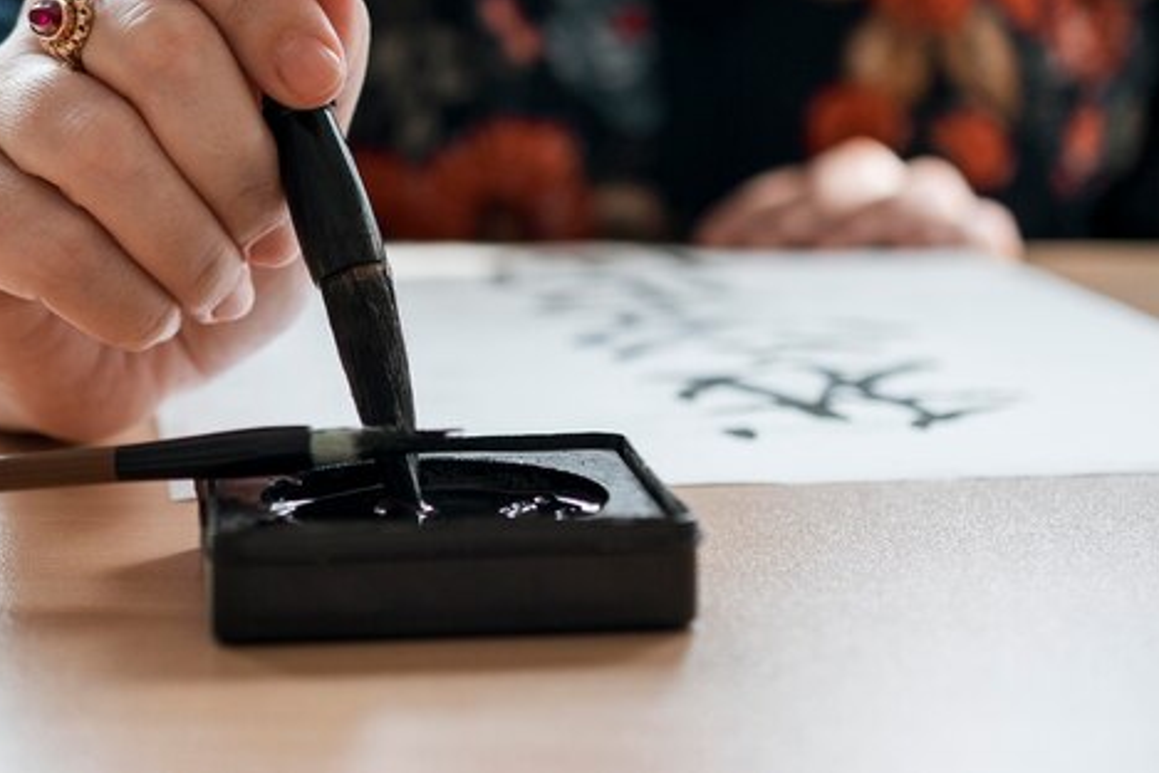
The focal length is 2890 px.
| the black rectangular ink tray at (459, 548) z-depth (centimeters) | 50 |
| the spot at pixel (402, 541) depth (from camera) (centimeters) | 50 |
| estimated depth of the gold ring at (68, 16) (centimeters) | 62 |
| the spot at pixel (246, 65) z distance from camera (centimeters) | 59 |
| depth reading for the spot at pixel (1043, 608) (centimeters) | 53 |
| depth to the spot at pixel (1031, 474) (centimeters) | 61 |
